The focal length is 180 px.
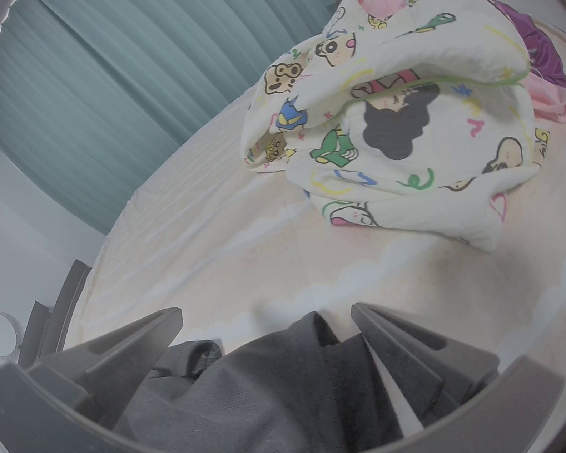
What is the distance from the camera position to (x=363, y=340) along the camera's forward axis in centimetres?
7.8

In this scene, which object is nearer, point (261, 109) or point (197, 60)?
point (261, 109)

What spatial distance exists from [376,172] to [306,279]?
80mm

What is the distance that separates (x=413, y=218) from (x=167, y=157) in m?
1.715

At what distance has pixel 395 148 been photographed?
9.3 centimetres

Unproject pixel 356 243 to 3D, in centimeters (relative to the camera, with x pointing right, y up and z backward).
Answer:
(4.7, -1.1, -11.6)

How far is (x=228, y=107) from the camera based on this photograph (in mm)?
802

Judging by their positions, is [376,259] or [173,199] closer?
[376,259]

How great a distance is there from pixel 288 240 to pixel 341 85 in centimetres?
11.4

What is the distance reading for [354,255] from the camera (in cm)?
11.3

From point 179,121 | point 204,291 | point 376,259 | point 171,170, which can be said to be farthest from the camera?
point 179,121

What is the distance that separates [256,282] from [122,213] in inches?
51.25

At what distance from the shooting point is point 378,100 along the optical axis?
9.3 centimetres

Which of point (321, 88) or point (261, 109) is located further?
point (261, 109)

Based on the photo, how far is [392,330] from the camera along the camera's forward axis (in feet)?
0.202

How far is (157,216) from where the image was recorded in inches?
15.35

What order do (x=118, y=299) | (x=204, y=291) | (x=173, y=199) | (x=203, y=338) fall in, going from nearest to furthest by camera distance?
1. (x=203, y=338)
2. (x=204, y=291)
3. (x=118, y=299)
4. (x=173, y=199)

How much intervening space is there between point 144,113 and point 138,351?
163.2 cm

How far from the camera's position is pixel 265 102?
179mm

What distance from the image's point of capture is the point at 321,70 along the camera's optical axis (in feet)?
0.389

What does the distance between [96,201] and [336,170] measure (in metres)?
2.437

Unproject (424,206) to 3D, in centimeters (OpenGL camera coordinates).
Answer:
(7.4, 0.9, -8.4)

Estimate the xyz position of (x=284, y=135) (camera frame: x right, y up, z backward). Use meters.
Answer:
(0.004, 0.099, -0.189)
